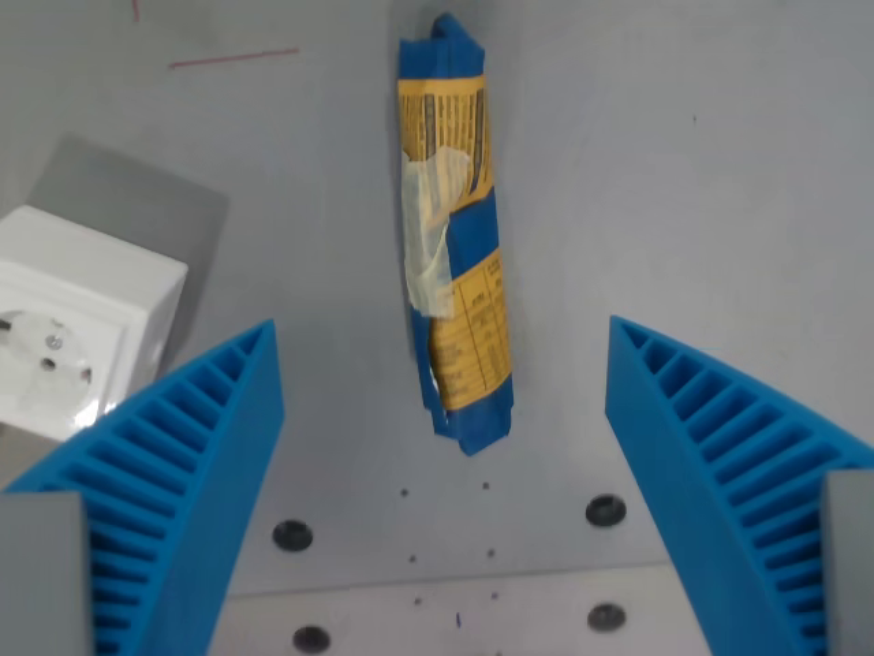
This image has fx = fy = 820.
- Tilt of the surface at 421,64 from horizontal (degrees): 53
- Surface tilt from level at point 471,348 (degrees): 35
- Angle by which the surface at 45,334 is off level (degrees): 10
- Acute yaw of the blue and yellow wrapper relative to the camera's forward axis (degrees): 7
